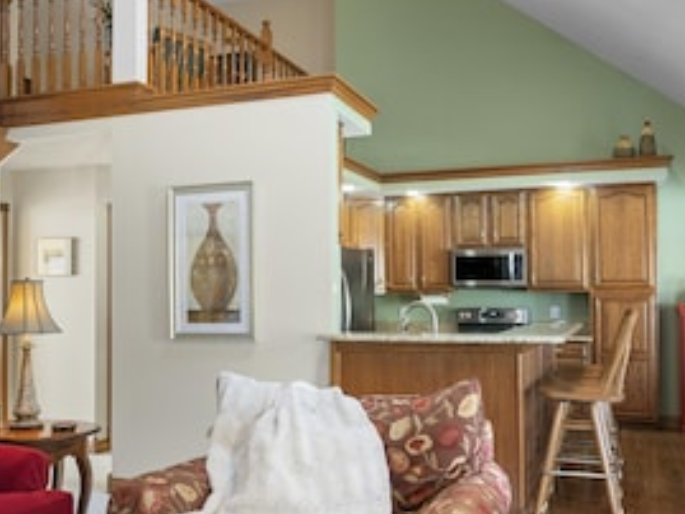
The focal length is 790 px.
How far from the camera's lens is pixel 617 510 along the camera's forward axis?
12.8 feet

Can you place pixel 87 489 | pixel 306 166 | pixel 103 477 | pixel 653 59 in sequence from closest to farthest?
pixel 87 489 → pixel 306 166 → pixel 103 477 → pixel 653 59

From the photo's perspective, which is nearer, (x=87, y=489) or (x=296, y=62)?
(x=87, y=489)

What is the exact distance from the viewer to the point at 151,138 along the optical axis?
4874mm

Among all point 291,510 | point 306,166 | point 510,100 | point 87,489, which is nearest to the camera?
point 291,510

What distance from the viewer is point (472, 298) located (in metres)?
7.76

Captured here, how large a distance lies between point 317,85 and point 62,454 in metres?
2.37

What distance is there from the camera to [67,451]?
3699 millimetres

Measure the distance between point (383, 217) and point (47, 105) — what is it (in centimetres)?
363

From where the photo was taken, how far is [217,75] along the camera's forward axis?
6.37 metres

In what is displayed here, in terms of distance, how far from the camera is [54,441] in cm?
363

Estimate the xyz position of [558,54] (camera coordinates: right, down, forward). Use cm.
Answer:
(207, -194, 778)

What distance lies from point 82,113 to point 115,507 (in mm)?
3333

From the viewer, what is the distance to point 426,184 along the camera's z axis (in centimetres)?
770

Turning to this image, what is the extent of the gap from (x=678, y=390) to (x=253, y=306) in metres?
4.48

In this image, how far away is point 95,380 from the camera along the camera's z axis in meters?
6.52

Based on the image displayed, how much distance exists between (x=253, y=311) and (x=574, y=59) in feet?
15.5

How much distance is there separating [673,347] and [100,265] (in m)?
5.13

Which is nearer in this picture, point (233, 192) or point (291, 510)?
point (291, 510)

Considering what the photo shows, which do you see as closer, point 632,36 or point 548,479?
point 548,479

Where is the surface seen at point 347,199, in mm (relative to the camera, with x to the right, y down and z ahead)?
(39, -551, 7781)

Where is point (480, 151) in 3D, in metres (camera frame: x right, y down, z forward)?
(1.35, -1.03, 7.90)

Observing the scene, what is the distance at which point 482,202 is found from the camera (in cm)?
755
